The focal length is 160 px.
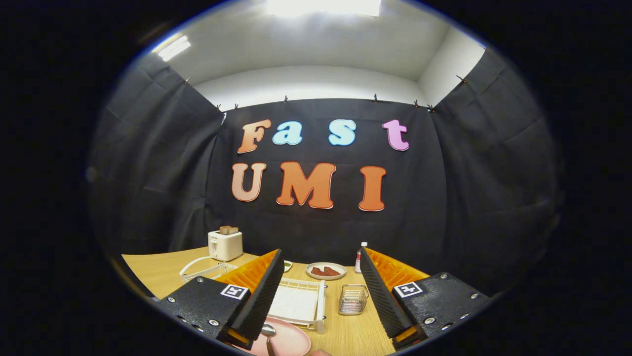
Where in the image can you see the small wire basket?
(352, 299)

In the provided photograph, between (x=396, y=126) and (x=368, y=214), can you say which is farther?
(x=396, y=126)

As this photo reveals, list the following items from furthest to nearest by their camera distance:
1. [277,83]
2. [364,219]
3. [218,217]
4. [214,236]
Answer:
[277,83], [218,217], [364,219], [214,236]

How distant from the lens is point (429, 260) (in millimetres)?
736

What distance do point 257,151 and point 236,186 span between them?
0.319 meters

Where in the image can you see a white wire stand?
(202,269)

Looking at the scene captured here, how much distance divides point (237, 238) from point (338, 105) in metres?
1.238

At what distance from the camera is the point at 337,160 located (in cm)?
96.9

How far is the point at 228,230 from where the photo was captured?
0.683 metres

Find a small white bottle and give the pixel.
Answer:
[360, 257]

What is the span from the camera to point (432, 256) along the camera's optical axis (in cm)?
74.0

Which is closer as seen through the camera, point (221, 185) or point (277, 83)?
point (221, 185)

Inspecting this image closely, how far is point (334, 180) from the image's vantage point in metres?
0.935

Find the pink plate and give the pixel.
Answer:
(289, 340)

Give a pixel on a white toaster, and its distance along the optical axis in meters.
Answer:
(225, 244), 0.608 meters

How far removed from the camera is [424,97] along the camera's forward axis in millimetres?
1797

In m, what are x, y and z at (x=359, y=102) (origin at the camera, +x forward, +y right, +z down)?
(1.116, 0.315, -0.754)

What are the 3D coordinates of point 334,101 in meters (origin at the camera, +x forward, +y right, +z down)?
(1.134, 0.109, -0.755)

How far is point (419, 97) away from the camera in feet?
5.875

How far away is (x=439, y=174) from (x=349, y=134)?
27.60 inches

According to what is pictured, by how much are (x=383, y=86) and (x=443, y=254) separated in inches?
95.70

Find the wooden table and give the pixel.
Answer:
[356,333]

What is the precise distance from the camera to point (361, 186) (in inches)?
35.90
